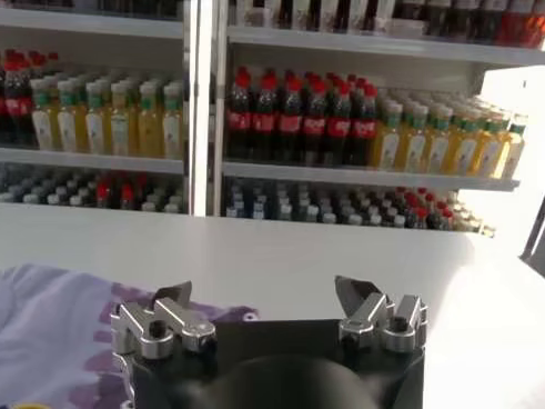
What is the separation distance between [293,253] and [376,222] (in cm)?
71.9

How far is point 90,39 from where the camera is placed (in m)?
1.237

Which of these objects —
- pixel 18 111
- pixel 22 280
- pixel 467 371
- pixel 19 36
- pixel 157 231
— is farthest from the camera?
pixel 19 36

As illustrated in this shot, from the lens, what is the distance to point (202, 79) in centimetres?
87.4

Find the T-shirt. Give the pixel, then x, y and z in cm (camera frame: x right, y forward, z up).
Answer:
(9,332), at (-22.2, 29.8, -10.8)

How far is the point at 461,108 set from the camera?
3.638 feet

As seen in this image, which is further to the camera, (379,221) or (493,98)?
(493,98)

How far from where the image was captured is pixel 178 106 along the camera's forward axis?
3.335 feet

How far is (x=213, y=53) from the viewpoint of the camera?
2.882 ft

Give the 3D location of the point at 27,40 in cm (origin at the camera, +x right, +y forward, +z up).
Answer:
(-84.3, 122.7, 56.2)

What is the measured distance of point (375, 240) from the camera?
52.5cm

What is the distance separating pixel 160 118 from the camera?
3.368 feet

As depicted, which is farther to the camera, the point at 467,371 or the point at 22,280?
the point at 22,280

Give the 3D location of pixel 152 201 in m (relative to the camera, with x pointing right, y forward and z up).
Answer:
(-0.380, 1.150, 0.009)

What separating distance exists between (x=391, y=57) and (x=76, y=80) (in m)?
1.026

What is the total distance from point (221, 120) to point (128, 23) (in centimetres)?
33.9

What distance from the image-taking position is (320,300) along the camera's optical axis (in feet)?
1.269

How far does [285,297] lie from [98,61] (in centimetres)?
122.8
